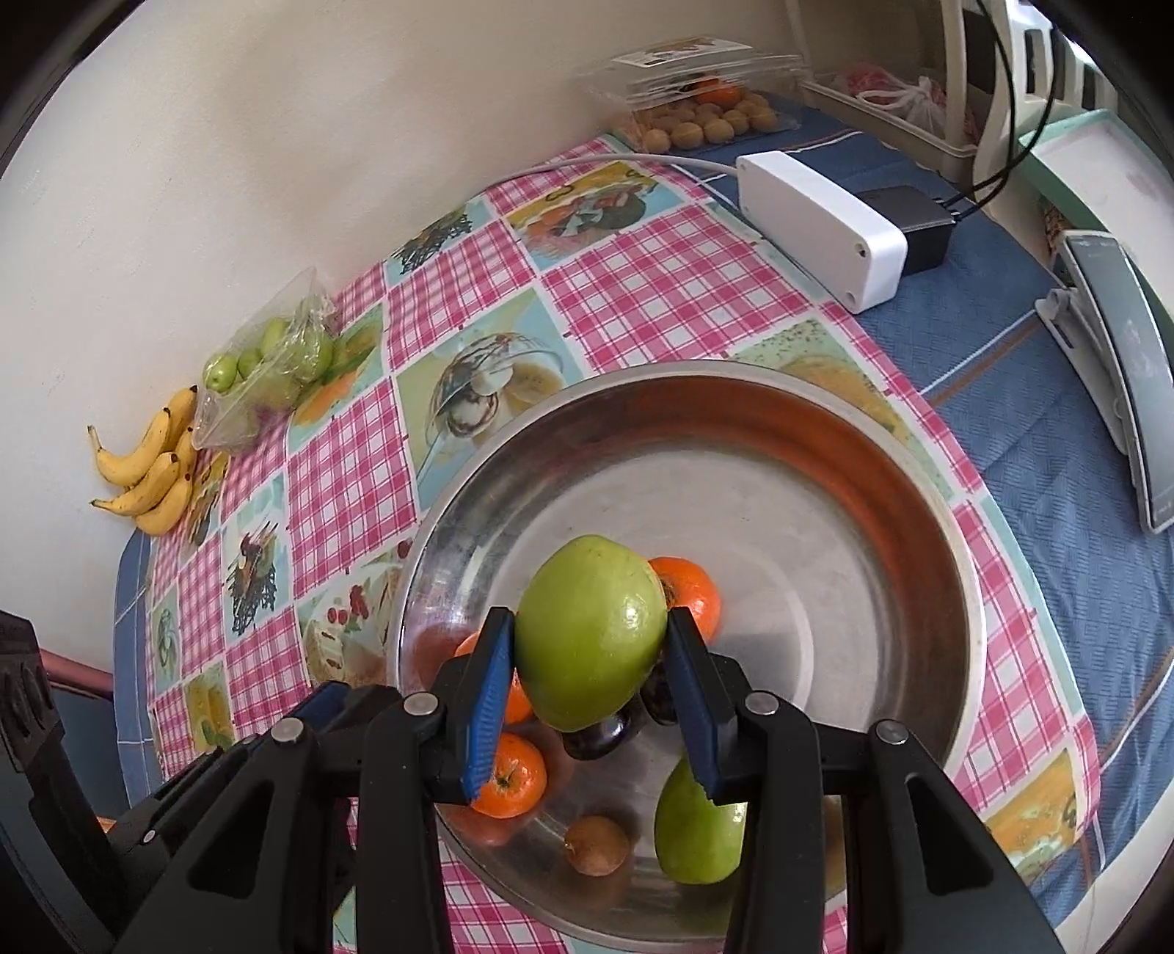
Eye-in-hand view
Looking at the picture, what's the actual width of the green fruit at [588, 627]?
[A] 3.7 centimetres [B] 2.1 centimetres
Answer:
A
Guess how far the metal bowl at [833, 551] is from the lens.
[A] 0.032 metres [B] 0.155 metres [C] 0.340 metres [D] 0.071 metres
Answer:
B
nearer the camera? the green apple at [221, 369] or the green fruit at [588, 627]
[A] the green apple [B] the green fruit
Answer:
B
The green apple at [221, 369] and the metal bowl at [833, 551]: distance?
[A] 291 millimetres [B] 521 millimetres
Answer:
B
